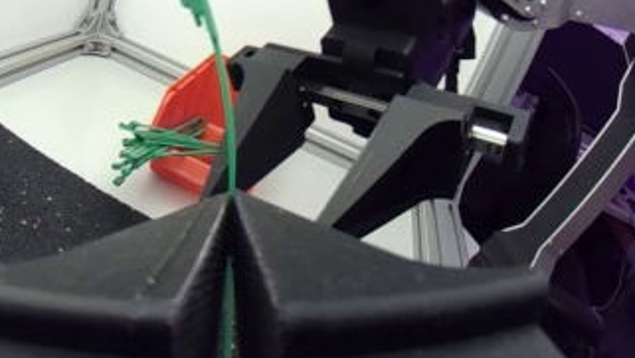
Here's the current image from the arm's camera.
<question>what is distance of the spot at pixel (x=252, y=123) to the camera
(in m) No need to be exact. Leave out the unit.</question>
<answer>0.19</answer>
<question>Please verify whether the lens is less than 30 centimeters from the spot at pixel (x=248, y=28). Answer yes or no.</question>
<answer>no</answer>
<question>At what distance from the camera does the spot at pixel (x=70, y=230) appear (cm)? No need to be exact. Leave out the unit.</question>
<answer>41</answer>
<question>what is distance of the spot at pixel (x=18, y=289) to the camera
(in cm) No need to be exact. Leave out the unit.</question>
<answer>4</answer>
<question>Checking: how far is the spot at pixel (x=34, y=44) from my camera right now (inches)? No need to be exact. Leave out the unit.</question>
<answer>25</answer>
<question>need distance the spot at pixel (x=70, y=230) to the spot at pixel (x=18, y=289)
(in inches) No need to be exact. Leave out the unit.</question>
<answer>17</answer>
